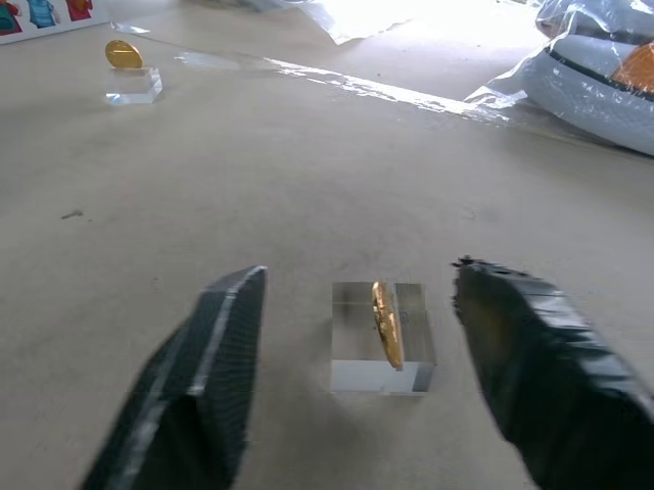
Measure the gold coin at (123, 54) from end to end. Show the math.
Actual size ~ 2.3 cm
Edges: (105, 54), (139, 54)
Size in pixels = 139 - 105 = 34 px
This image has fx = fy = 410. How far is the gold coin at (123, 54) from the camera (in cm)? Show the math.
Distance from the camera = focal length * actual size / size in pixels = 410 * 2.3 / 34 = 27.7 cm
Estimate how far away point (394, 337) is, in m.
0.116
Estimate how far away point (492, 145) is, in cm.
24.2
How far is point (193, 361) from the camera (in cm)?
6.4
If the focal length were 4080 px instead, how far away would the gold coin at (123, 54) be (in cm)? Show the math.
Distance from the camera = focal length * actual size / size in pixels = 4080 * 2.3 / 34 = 276.0 cm
